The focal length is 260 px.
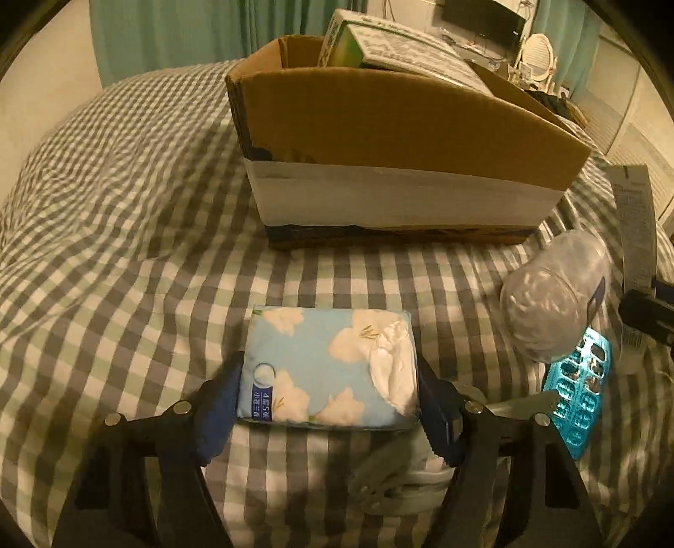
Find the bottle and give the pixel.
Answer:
[552, 295]

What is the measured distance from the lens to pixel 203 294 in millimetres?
126

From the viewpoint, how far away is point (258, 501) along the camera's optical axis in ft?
0.262

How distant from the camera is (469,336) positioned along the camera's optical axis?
4.85 inches

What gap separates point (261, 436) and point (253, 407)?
0.80 inches

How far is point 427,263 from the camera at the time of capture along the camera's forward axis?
150 millimetres

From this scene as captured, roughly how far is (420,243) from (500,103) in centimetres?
10.2

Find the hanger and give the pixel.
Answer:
(400, 476)

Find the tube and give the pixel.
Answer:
(636, 236)

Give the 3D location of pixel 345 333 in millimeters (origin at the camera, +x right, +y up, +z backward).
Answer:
(7, -18, -105)

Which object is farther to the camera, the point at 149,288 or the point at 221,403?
the point at 149,288

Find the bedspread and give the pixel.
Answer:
[127,253]

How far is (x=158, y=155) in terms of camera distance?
20.2cm

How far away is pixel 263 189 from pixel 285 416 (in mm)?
101

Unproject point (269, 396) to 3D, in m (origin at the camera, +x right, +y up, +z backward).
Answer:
(-0.022, -0.041, -0.092)

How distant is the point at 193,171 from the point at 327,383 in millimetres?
199

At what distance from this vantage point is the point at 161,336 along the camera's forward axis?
108 mm

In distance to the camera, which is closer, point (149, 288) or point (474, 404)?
point (474, 404)

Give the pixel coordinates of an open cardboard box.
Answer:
(405, 139)

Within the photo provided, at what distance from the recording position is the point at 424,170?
0.106m

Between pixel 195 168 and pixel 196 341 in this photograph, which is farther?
pixel 195 168

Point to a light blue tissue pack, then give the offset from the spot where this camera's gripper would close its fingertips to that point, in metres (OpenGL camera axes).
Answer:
(329, 365), offset (0.001, 0.005, 0.032)

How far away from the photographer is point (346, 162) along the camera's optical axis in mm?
102
